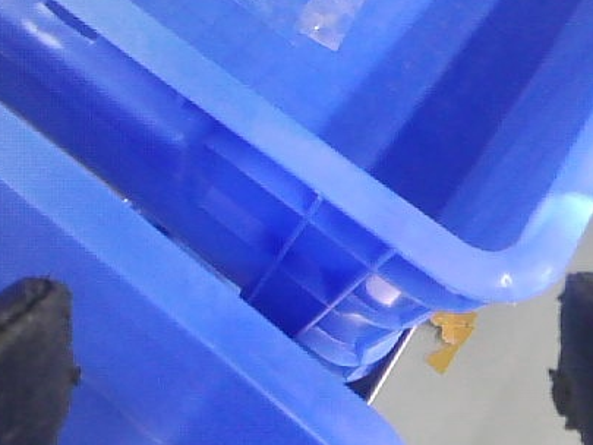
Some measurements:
Is pixel 182,343 or pixel 147,388 the nearer one? Answer: Pixel 182,343, it seems.
How far does pixel 526,281 sit from pixel 158,308 (cm)? Answer: 10.3 cm or so.
Distance, pixel 147,388 to pixel 6,113 (cm)? Answer: I'd say 11.3 cm.
Pixel 497,366 — depth (cm)? Answer: Roughly 115.3 cm.
Which one is less deep in the scene, pixel 6,113 or pixel 340,362? Answer: Should be pixel 6,113.
What's the depth of pixel 158,308 in this frame (cm)? Answer: Close to 18.6 cm.
Where along the depth axis is pixel 526,281, counting from the camera (cm)? Answer: Its depth is about 20.6 cm.
